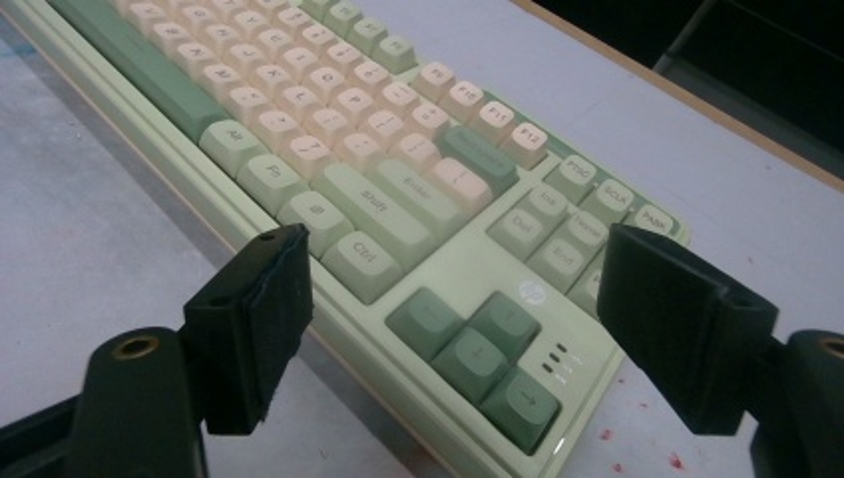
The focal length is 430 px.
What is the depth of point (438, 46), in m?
0.321
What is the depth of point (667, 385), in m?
0.076
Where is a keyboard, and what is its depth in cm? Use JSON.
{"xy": [279, 104], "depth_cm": 18.5}
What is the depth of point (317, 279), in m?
0.140
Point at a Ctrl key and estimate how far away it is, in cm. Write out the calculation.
Position in the image: (365, 267)
Opposite edges: (339, 242), (387, 290)
Size in pixels = √((387 − 339)² + (290 − 242)²) = 68 px
Real size ≈ 2.2 cm
Depth = focal length × real size ÷ size in pixels = 430 × 2.2 ÷ 68 = 13.9 cm
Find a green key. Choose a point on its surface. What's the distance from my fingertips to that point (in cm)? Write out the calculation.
Where the fingertips would meet: at (455, 264), depth ≈ 11.2 cm
Green key: at (520, 407), depth ≈ 12.2 cm
Ahead = object depth − fingertip depth = 12.2 − 11.2 = 1.0 cm
Right of the fingertips ≈ 1.9 cm
Down from the fingertips ≈ 4.1 cm
Total distance = √(ahead² + right² + down²) = √(1.0² + 1.9² + 4.1²) = 4.6 cm
